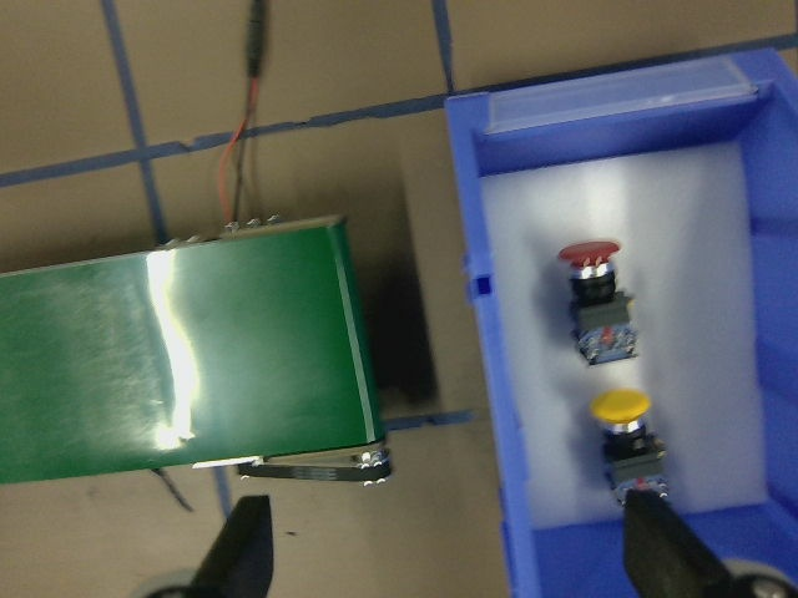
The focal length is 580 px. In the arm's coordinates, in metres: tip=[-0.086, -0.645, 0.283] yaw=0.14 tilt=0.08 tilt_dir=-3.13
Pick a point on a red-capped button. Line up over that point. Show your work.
Red-capped button: pixel (594, 252)
Where the gripper would land: (447, 336)
Offset right in the image ≈ 0.094 m
Offset up in the image ≈ 0.064 m
Image right, in the arm's axes = (cos(yaw), sin(yaw)) = (cos(0.14), sin(0.14)) = (0.990, 0.140)
Image up, in the arm's axes = (-sin(yaw), cos(yaw)) = (-0.140, 0.990)
Move = offset right × image right + offset up × image up = 0.094 × (0.990, 0.140) + 0.064 × (-0.140, 0.990) = (0.084, 0.077) m
Target = tip + move = (-0.086, -0.645) + (0.084, 0.077) = (-0.002, -0.568) m
Distance to move = √(0.084² + 0.077²) = 0.114 m
Lined up to begin with (within 0.02 m)? 0.114 ≥ 0.02, so no
